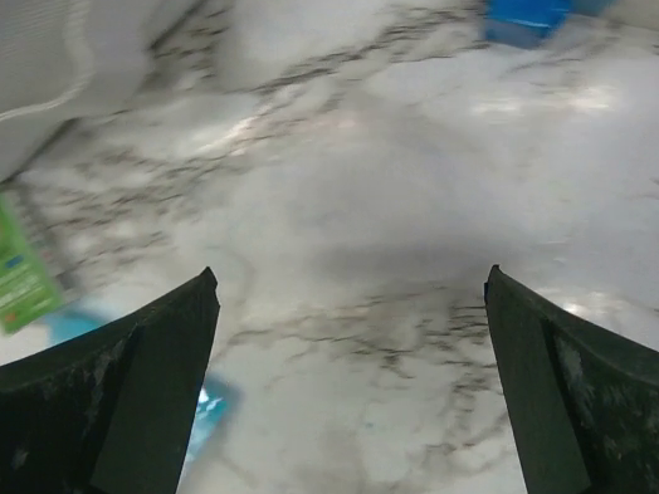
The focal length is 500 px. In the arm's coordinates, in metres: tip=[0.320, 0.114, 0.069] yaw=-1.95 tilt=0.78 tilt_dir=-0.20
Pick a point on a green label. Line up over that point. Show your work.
Green label: at (8, 270)
Where the gripper would land: (379, 255)
Error right in the picture ≈ -0.163 m
Error up in the picture ≈ -0.007 m
Picture right, in the arm's axes = (cos(yaw), sin(yaw)) = (cos(-1.95), sin(-1.95)) = (-0.370, -0.929)
Picture up, in the arm's axes = (-sin(yaw), cos(yaw)) = (0.929, -0.370)
Move = error right × picture right + error up × picture up = -0.163 × (-0.370, -0.929) + (-0.007) × (0.929, -0.370) = (0.054, 0.154) m
New position = tip + move = (0.320, 0.114) + (0.054, 0.154) = (0.374, 0.268) m
Length of the move = √(0.054² + 0.154²) = 0.163 m
Lined up before moving (within 0.02 m)? 0.163 ≥ 0.02, so no
